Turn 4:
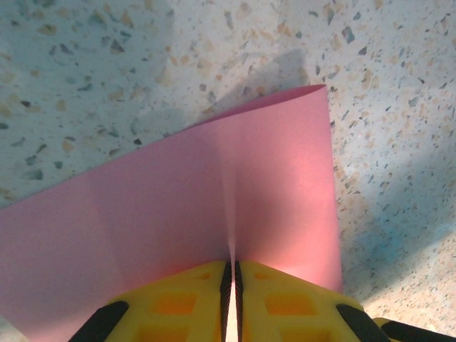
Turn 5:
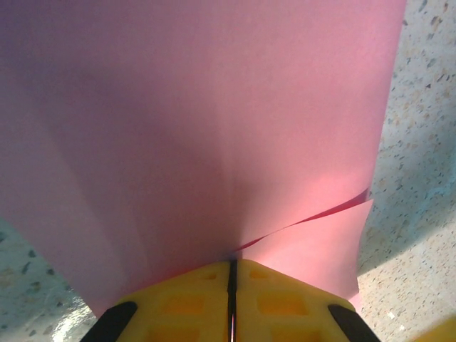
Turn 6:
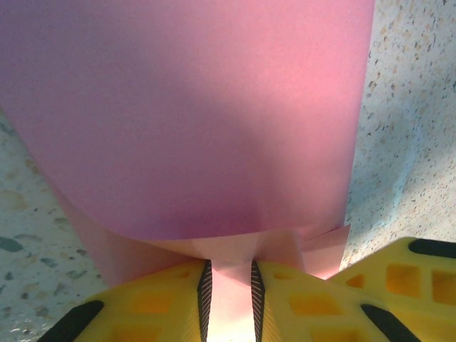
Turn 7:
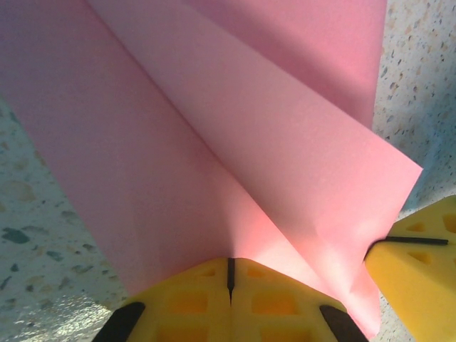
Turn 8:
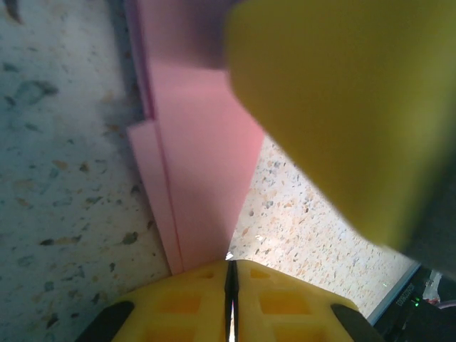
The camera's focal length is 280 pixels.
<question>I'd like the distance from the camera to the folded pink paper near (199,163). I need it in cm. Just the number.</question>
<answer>6.9</answer>
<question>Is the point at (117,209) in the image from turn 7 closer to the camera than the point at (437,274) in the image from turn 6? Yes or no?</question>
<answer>Yes.</answer>
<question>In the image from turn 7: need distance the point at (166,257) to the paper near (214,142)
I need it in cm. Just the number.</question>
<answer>3.5</answer>
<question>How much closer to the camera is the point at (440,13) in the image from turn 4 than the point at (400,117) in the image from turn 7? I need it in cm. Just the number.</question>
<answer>2.3</answer>
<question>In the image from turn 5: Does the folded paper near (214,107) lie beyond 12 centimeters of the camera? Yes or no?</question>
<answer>No.</answer>
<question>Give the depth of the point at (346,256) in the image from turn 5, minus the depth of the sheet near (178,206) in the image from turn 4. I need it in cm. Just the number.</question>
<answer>4.7</answer>
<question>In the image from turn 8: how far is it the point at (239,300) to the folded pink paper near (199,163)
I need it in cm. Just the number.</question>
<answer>3.3</answer>
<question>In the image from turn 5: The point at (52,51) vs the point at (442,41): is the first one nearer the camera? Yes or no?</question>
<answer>Yes.</answer>
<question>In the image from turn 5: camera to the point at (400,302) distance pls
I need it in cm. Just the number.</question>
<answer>18.6</answer>
